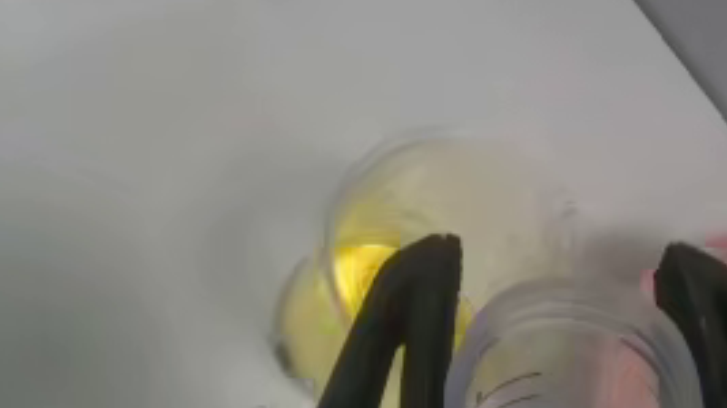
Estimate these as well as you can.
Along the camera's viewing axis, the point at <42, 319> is 33.0 cm out.
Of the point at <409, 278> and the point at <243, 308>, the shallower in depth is the point at <409, 278>.
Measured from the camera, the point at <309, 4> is 40.0 cm away.
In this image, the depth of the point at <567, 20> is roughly 42.9 cm.
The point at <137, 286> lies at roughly 34.1 cm from the camera.
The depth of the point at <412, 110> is 39.3 cm.
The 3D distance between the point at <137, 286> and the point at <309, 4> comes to 14.4 cm.
